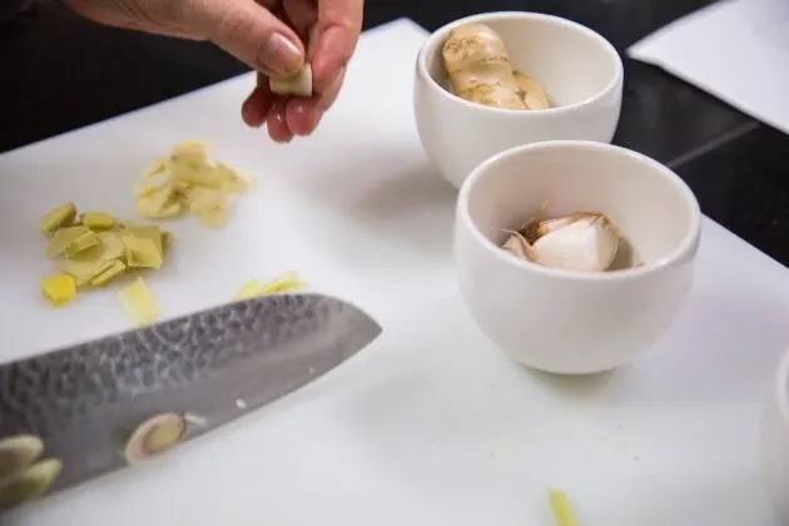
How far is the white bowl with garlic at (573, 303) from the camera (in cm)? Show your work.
Opposite edges: (453, 244), (699, 244)
True size ≈ 12.1 cm
Size in pixels = 699 − 453 = 246 px
Focal length ≈ 970 px
Depth = focal length × true size / size in pixels = 970 × 12.1 / 246 = 47.7 cm
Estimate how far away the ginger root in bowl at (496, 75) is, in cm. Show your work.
Opposite edges: (463, 24), (534, 109)
True size ≈ 6.7 cm
Size in pixels = √((534 − 463)² + (109 − 24)²) = 111 px
Depth = focal length × true size / size in pixels = 970 × 6.7 / 111 = 58.5 cm
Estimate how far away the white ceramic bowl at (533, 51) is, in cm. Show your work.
Opposite edges: (414, 99), (622, 99)
True size ≈ 12.5 cm
Size in pixels = 622 − 414 = 208 px
Depth = focal length × true size / size in pixels = 970 × 12.5 / 208 = 58.3 cm
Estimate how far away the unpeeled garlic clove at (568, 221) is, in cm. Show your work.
Opposite edges: (536, 232), (601, 213)
True size ≈ 3.5 cm
Size in pixels = √((601 − 536)² + (232 − 213)²) = 68 px
Depth = focal length × true size / size in pixels = 970 × 3.5 / 68 = 49.9 cm
